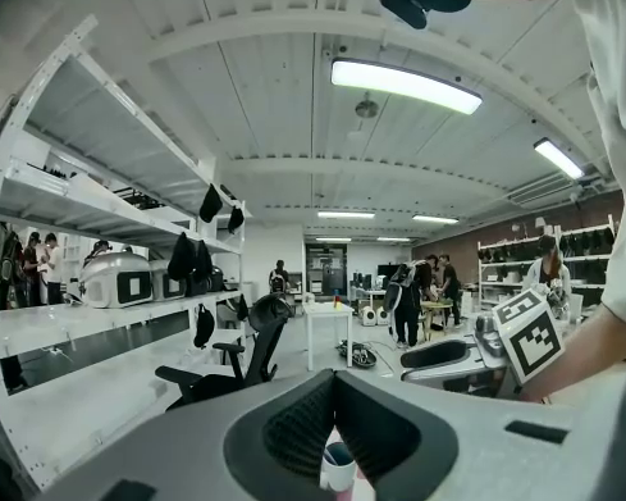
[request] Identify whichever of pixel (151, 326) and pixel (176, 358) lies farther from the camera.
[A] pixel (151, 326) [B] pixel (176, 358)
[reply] A
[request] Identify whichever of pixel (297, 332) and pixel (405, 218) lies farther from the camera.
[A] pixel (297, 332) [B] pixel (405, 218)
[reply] B
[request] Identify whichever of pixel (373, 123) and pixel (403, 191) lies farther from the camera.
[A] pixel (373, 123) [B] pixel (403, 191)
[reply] B
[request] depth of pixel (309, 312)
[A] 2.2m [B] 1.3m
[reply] A
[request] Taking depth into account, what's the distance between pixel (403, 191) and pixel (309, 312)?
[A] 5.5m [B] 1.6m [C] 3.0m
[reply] C
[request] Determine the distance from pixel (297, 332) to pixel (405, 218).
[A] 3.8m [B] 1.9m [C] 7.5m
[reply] A
